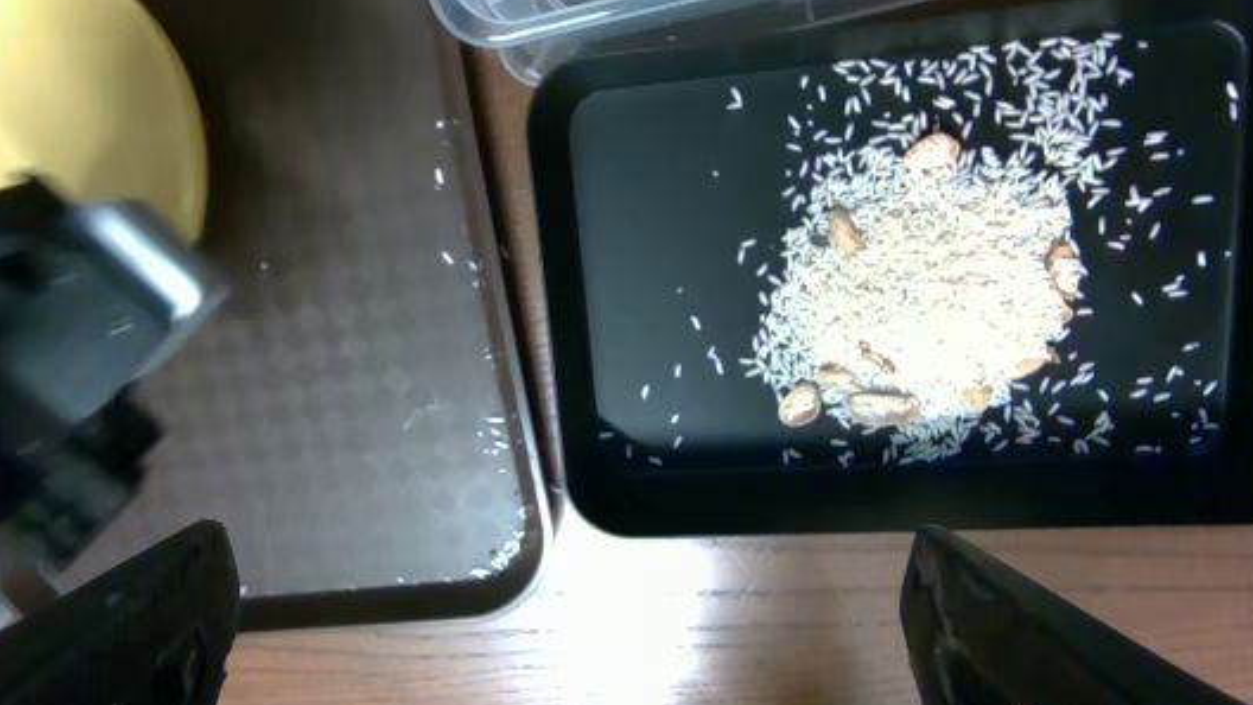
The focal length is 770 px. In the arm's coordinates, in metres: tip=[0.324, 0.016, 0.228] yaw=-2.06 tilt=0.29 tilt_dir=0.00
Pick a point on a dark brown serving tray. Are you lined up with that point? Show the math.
Dark brown serving tray: at (338, 404)
Spot straight below the gripper: (642, 295)
Error right in the image ≈ -0.140 m
Error up in the image ≈ -0.055 m
Image right, in the arm's axes = (cos(yaw), sin(yaw)) = (cos(-2.06), sin(-2.06)) = (-0.470, -0.883)
Image up, in the arm's axes = (-sin(yaw), cos(yaw)) = (0.883, -0.470)
Move = error right × image right + error up × image up = -0.140 × (-0.470, -0.883) + (-0.055) × (0.883, -0.470) = (0.017, 0.149) m
Goal = tip + move = (0.324, 0.016) + (0.017, 0.149) = (0.341, 0.165) m
Length of the move = √(0.017² + 0.149²) = 0.150 m
Lined up (within 0.02 m)? 0.150 ≥ 0.02, so no
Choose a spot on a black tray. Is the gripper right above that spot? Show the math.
Black tray: at (722, 487)
Spot straight below the gripper: (642, 295)
Error right in the image ≈ 0.036 m
Error up in the image ≈ -0.084 m
Image right, in the arm's axes = (cos(yaw), sin(yaw)) = (cos(-2.06), sin(-2.06)) = (-0.470, -0.883)
Image up, in the arm's axes = (-sin(yaw), cos(yaw)) = (0.883, -0.470)
Move = error right × image right + error up × image up = 0.036 × (-0.470, -0.883) + (-0.084) × (0.883, -0.470) = (-0.091, 0.008) m
Goal = tip + move = (0.324, 0.016) + (-0.091, 0.008) = (0.233, 0.024) m
Length of the move = √((-0.091)² + 0.008²) = 0.091 m
Lined up (within 0.02 m)? 0.091 ≥ 0.02, so no
